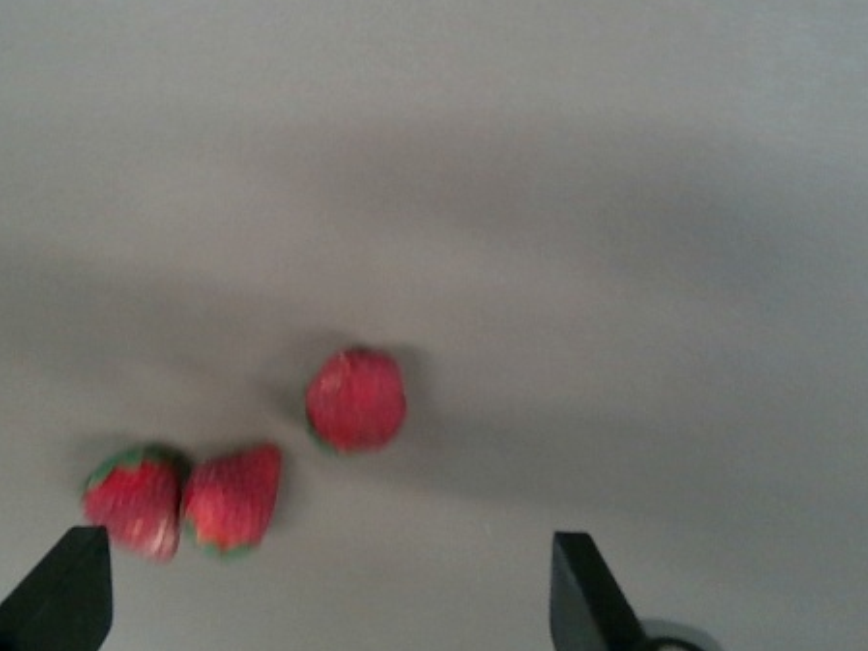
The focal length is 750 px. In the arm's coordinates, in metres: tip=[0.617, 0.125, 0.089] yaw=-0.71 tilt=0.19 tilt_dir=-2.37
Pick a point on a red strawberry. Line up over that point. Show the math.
Red strawberry: at (354, 396)
Spot straight below the gripper: (353, 405)
Error right in the picture ≈ 0.000 m
Error up in the picture ≈ 0.003 m
Picture right, in the arm's axes = (cos(yaw), sin(yaw)) = (cos(-0.71), sin(-0.71)) = (0.758, -0.652)
Picture up, in the arm's axes = (-sin(yaw), cos(yaw)) = (0.652, 0.758)
Move = error right × picture right + error up × picture up = 0.000 × (0.758, -0.652) + 0.003 × (0.652, 0.758) = (0.002, 0.002) m
Goal = tip + move = (0.617, 0.125) + (0.002, 0.002) = (0.619, 0.127) m
Length of the move = √(0.002² + 0.002²) = 0.003 m
Lined up to begin with (within 0.02 m)? 0.003 < 0.02, so yes
